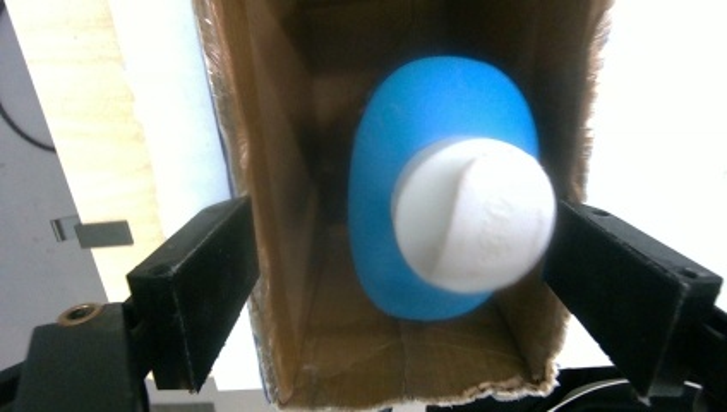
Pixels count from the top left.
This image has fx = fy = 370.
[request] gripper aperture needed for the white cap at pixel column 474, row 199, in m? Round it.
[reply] About 0.03 m.
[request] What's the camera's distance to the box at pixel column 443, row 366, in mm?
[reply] About 137 mm.
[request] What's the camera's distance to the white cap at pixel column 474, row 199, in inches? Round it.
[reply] About 3 in.
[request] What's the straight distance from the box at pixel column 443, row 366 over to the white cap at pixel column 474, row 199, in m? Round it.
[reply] About 0.09 m.
